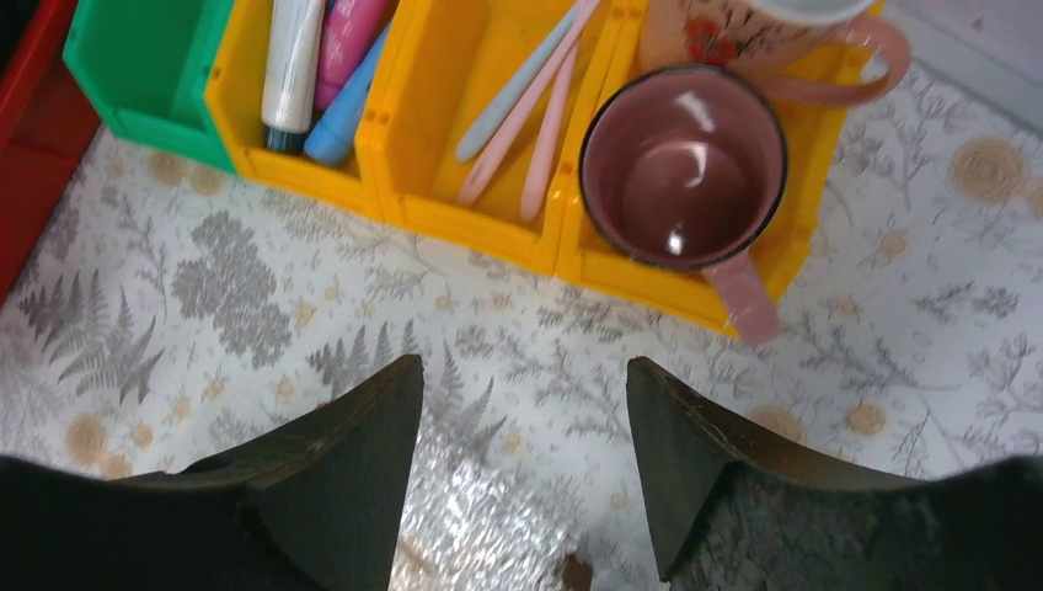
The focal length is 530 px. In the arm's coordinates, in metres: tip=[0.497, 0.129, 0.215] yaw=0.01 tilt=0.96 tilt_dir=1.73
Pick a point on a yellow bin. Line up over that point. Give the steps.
Yellow bin: pixel (595, 267)
Going straight down, the gripper lands at: (591, 351)
Offset right in the image ≈ 0.006 m
Offset up in the image ≈ 0.050 m
Image right, in the arm's axes = (cos(yaw), sin(yaw)) = (cos(0.01), sin(0.01)) = (1.000, 0.010)
Image up, in the arm's axes = (-sin(yaw), cos(yaw)) = (-0.010, 1.000)
Move = offset right * image right + offset up * image up = 0.006 * (1.000, 0.010) + 0.050 * (-0.010, 1.000) = (0.005, 0.050) m
Goal = tip + move = (0.497, 0.129) + (0.005, 0.050) = (0.502, 0.179) m
Length of the move = sqrt(0.005^2 + 0.050^2) = 0.050 m
Already lined up (within 0.02 m)? 0.050 >= 0.02, so no
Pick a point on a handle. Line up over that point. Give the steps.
Handle: pixel (733, 276)
Going straight down, the gripper lands at: (591, 351)
Offset right in the image ≈ 0.072 m
Offset up in the image ≈ 0.035 m
Image right, in the arm's axes = (cos(yaw), sin(yaw)) = (cos(0.01), sin(0.01)) = (1.000, 0.010)
Image up, in the arm's axes = (-sin(yaw), cos(yaw)) = (-0.010, 1.000)
Move = offset right * image right + offset up * image up = 0.072 * (1.000, 0.010) + 0.035 * (-0.010, 1.000) = (0.072, 0.036) m
Goal = tip + move = (0.497, 0.129) + (0.072, 0.036) = (0.569, 0.165) m
Length of the move = sqrt(0.072^2 + 0.036^2) = 0.080 m
Already lined up (within 0.02 m)? 0.080 >= 0.02, so no
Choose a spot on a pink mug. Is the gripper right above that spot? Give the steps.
Pink mug: pixel (683, 154)
Going straight down, the gripper lands at: (591, 351)
Offset right in the image ≈ 0.054 m
Offset up in the image ≈ 0.096 m
Image right, in the arm's axes = (cos(yaw), sin(yaw)) = (cos(0.01), sin(0.01)) = (1.000, 0.010)
Image up, in the arm's axes = (-sin(yaw), cos(yaw)) = (-0.010, 1.000)
Move = offset right * image right + offset up * image up = 0.054 * (1.000, 0.010) + 0.096 * (-0.010, 1.000) = (0.053, 0.097) m
Goal = tip + move = (0.497, 0.129) + (0.053, 0.097) = (0.550, 0.226) m
Length of the move = sqrt(0.053^2 + 0.097^2) = 0.111 m
Lined up (within 0.02 m)? 0.111 >= 0.02, so no
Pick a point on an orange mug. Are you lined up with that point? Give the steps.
Orange mug: pixel (744, 36)
Going straight down, the gripper lands at: (591, 351)
Offset right in the image ≈ 0.073 m
Offset up in the image ≈ 0.123 m
Image right, in the arm's axes = (cos(yaw), sin(yaw)) = (cos(0.01), sin(0.01)) = (1.000, 0.010)
Image up, in the arm's axes = (-sin(yaw), cos(yaw)) = (-0.010, 1.000)
Move = offset right * image right + offset up * image up = 0.073 * (1.000, 0.010) + 0.123 * (-0.010, 1.000) = (0.072, 0.124) m
Goal = tip + move = (0.497, 0.129) + (0.072, 0.124) = (0.569, 0.253) m
Length of the move = sqrt(0.072^2 + 0.124^2) = 0.143 m
Lined up (within 0.02 m)? 0.143 >= 0.02, so no
